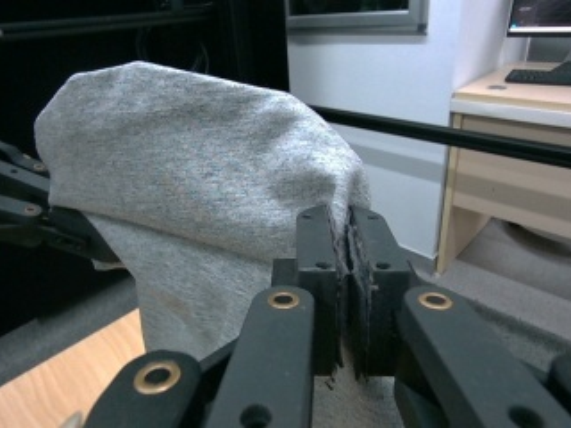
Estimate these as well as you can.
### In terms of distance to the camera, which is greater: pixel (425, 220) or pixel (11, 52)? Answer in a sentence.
Of pixel (425, 220) and pixel (11, 52), the more distant from the viewpoint is pixel (425, 220).

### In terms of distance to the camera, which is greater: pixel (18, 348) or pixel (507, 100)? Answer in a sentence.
Of pixel (18, 348) and pixel (507, 100), the more distant from the viewpoint is pixel (18, 348).

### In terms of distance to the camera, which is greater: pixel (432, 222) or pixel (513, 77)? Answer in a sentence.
Of pixel (432, 222) and pixel (513, 77), the more distant from the viewpoint is pixel (432, 222).

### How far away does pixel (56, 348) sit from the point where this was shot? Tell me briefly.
The image puts pixel (56, 348) at a depth of 141 cm.

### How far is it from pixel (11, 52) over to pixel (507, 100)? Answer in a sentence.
In the real scene, pixel (11, 52) and pixel (507, 100) are separated by 143 cm, point to point.

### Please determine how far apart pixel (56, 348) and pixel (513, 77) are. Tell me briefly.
The straight-line distance between pixel (56, 348) and pixel (513, 77) is 185 cm.

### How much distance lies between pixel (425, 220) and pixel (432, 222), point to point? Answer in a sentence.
A string stretched from pixel (425, 220) to pixel (432, 222) would measure 3 cm.

